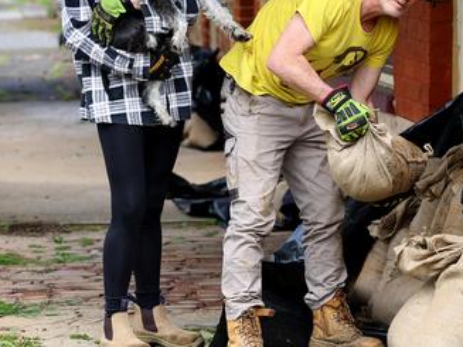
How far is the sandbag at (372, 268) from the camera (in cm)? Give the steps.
Opposite edges: (386, 242), (356, 301)
Real size ~ 29.2 cm
Size in the image = sqrt((386 - 356)**2 + (301 - 242)**2) = 66 px
Focal length ~ 3300 px
Distance from the camera = focal length * real size / size in the image = 3300 * 29.2 / 66 = 1460.0 cm
